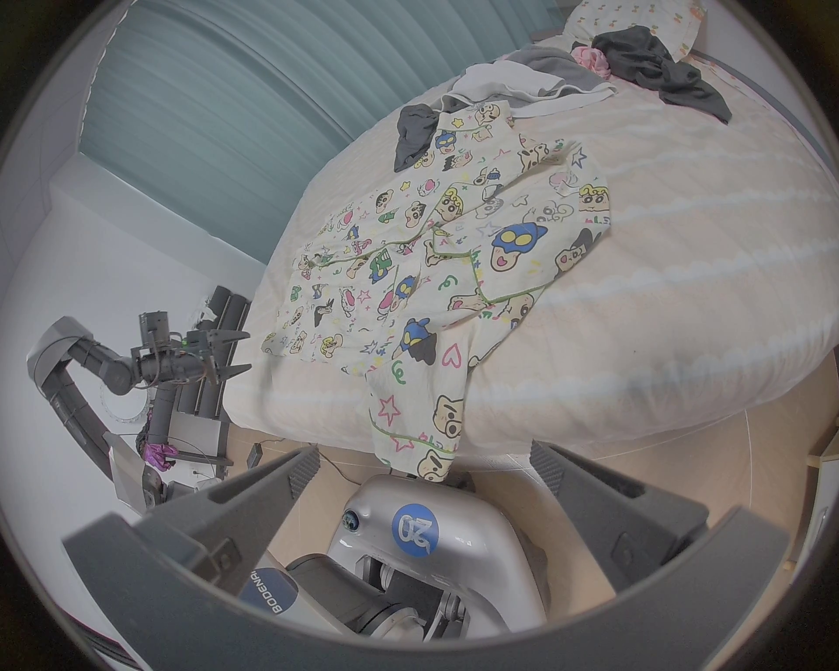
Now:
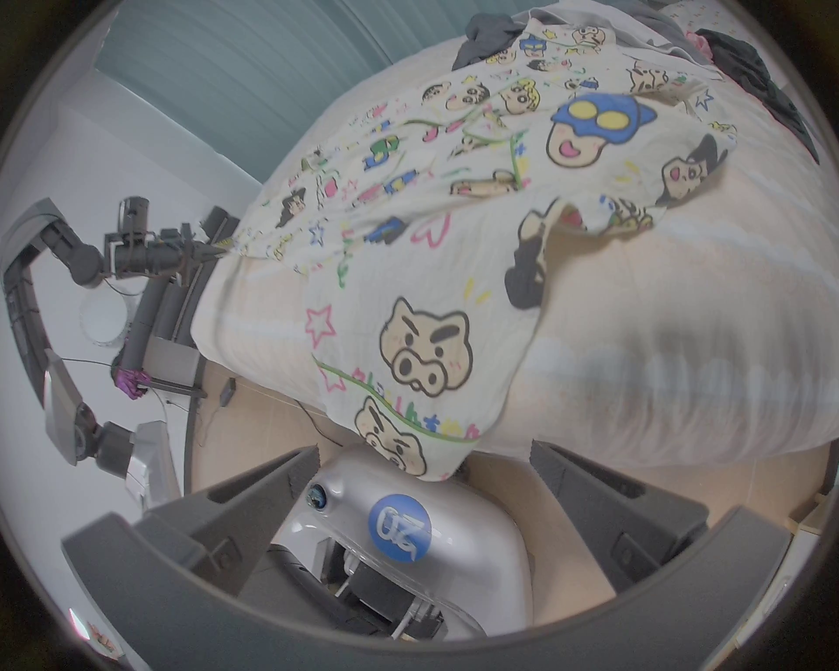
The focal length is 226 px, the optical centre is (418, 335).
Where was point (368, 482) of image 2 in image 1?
[388, 501]
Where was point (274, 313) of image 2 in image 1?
[307, 387]
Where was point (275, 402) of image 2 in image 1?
hidden
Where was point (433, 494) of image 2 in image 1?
[437, 500]
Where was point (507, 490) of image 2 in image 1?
[512, 497]
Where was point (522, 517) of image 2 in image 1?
[529, 518]
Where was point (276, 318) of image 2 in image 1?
[309, 391]
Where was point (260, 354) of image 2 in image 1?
[301, 415]
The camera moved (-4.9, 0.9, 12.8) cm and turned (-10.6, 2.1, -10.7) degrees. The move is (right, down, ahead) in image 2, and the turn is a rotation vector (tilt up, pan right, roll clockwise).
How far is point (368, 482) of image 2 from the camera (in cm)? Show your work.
Same point in image 1: (388, 501)
Lens distortion: too large to triangulate
Depth ≈ 29.8 cm
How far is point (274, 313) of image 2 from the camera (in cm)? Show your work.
Same point in image 1: (307, 387)
Lens distortion: too large to triangulate
Depth ≈ 20.9 cm
